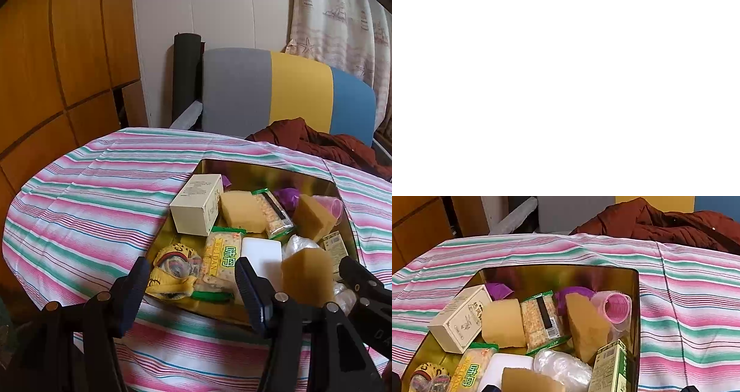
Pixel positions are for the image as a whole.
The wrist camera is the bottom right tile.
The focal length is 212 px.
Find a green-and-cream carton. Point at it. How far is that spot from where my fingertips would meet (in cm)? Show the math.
Where the fingertips would meet: at (591, 382), depth ≈ 12.9 cm
Green-and-cream carton: at (611, 376), depth ≈ 18.1 cm
Ahead = object depth − fingertip depth = 18.1 − 12.9 = 5.2 cm
Right of the fingertips ≈ 1.8 cm
Down from the fingertips ≈ 0.9 cm
Straight-line distance = √(ahead² + right² + down²) = √(5.2² + 1.8² + 0.9²) = 5.6 cm
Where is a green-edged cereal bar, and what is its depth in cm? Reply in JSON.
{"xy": [543, 321], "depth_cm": 27.1}
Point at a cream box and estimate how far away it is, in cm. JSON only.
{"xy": [460, 323], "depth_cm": 23.9}
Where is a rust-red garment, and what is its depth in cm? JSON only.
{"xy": [676, 224], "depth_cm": 54.7}
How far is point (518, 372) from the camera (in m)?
0.152
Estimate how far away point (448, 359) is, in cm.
25.7
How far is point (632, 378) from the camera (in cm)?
19.0
